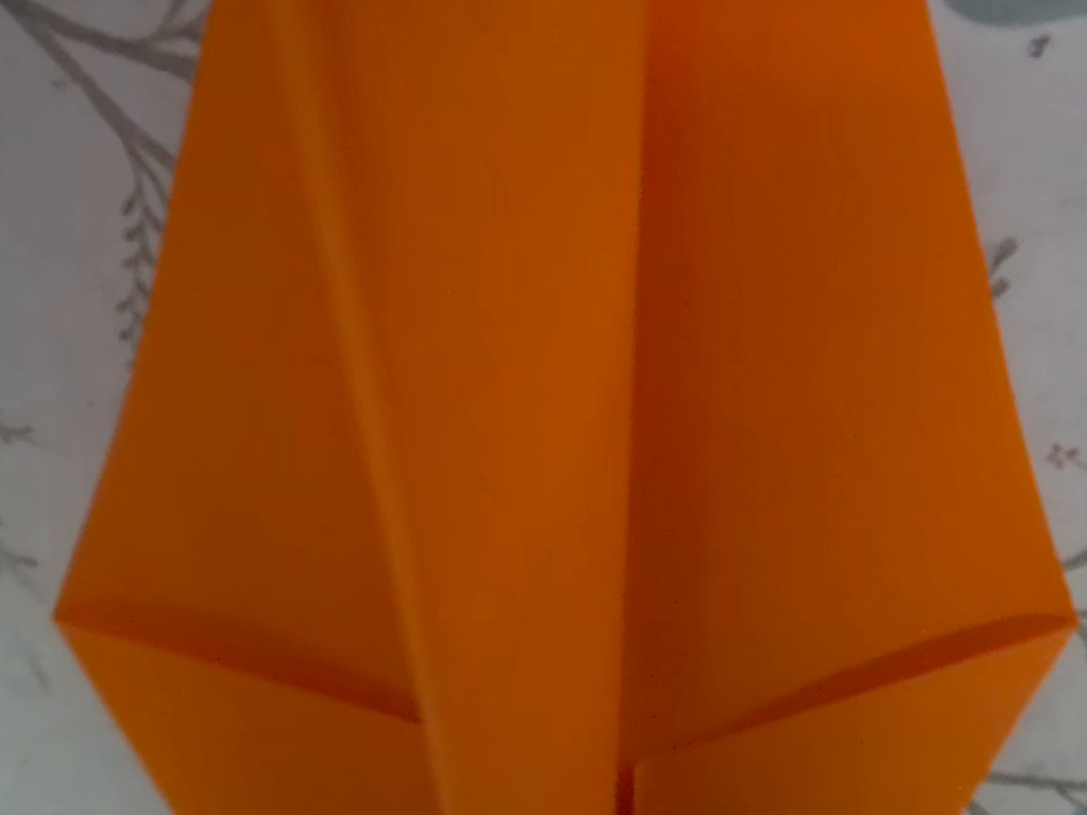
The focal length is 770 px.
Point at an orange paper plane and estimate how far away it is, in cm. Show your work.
Location: (666, 608)
Edges: (67, 582), (1003, 360)
Size in the image = √((1003 - 67)² + (582 - 360)²) = 962 px
Physical size ≈ 11.0 cm
Distance = focal length · physical size / size in the image = 770 · 11.0 / 962 = 8.8 cm
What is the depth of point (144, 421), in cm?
8.7
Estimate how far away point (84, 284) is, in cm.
8.6
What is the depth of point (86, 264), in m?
0.085
